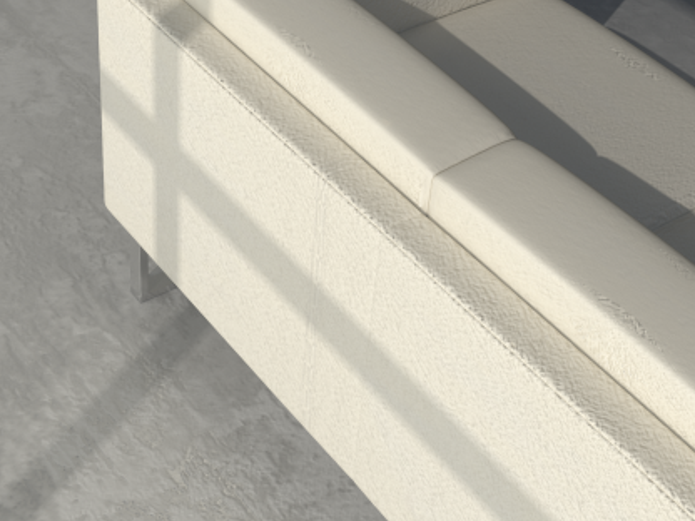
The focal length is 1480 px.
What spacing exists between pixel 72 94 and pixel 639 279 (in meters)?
1.54

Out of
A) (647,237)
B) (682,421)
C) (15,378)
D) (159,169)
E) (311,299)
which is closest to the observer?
(682,421)

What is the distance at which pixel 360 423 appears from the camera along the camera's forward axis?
1.88 m

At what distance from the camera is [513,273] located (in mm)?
1599

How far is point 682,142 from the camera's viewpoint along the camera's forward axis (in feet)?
7.16

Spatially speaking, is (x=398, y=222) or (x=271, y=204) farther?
(x=271, y=204)

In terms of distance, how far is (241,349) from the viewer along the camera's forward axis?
2089 millimetres

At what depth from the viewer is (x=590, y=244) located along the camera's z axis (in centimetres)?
157

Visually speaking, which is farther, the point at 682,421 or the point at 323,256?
the point at 323,256

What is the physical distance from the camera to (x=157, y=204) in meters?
2.14

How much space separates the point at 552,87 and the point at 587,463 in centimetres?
89

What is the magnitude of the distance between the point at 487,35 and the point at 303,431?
0.69 meters

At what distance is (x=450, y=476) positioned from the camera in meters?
1.74

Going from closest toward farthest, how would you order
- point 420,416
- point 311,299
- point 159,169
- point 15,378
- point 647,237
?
point 647,237, point 420,416, point 311,299, point 159,169, point 15,378

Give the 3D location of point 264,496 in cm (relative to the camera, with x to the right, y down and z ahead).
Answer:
(-12, 33, 212)

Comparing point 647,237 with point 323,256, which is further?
point 323,256

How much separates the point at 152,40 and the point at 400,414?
1.98 ft

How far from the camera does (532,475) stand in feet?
5.23

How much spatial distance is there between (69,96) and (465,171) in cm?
132

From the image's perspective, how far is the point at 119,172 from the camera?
7.29ft

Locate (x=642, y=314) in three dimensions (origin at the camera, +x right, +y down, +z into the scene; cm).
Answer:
(30, 5, 150)

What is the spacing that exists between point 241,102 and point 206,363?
597 millimetres

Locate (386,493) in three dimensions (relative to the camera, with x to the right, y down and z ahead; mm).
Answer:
(49, 290, 1885)
